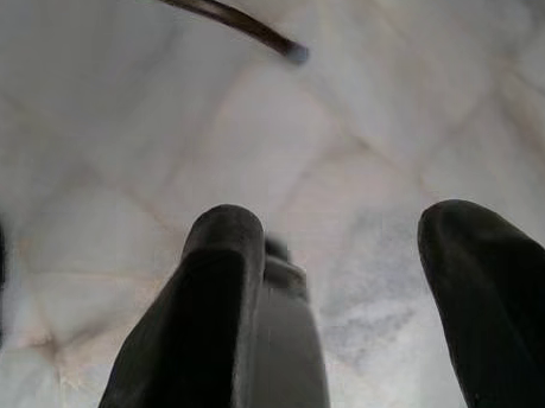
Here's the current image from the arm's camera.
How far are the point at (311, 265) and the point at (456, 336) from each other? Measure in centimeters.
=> 54.7
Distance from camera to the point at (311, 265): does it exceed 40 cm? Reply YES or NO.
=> YES
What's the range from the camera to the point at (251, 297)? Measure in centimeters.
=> 7.5
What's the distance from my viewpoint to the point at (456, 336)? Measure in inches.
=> 3.3
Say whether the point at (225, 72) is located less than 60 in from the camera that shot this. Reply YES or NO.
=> YES
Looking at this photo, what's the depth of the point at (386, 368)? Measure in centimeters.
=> 63.5
